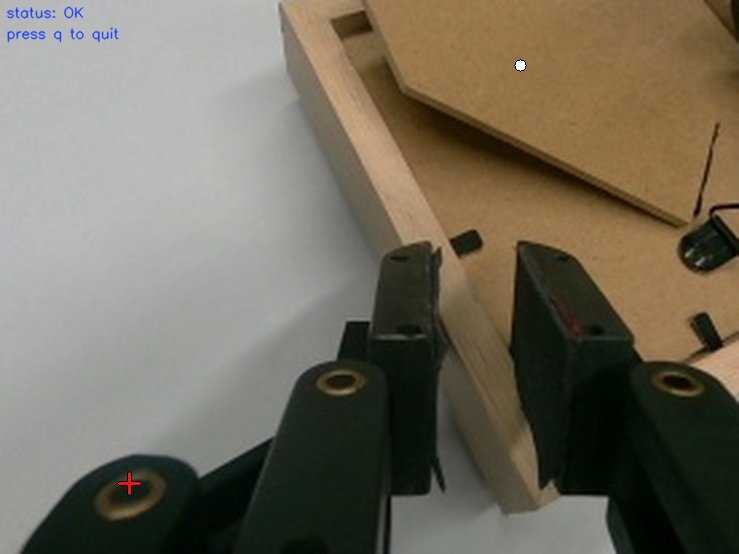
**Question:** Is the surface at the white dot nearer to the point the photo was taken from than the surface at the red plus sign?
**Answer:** no

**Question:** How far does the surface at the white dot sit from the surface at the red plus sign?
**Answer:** roughly 10.5 centimetres

